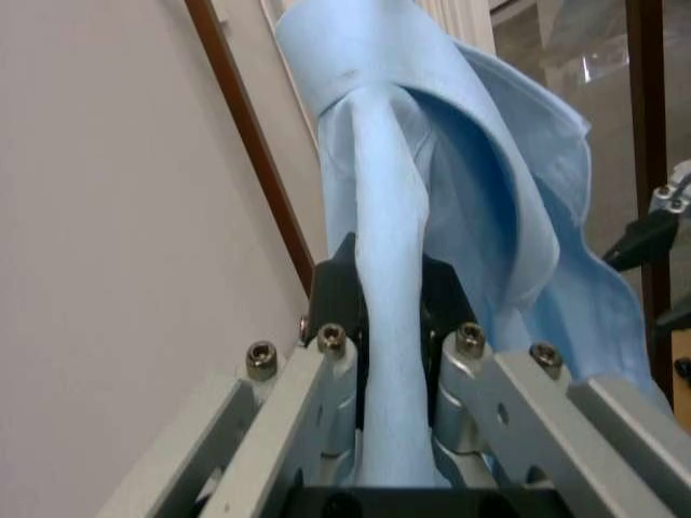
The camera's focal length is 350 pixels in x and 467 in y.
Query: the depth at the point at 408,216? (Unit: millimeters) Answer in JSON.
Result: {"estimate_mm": 116}
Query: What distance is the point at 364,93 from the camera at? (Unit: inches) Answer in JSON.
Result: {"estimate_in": 5.3}
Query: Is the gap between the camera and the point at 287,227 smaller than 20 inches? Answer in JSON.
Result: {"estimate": false}
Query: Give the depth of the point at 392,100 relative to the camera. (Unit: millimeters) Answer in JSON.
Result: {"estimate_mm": 133}
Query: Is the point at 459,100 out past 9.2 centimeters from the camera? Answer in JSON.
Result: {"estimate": true}
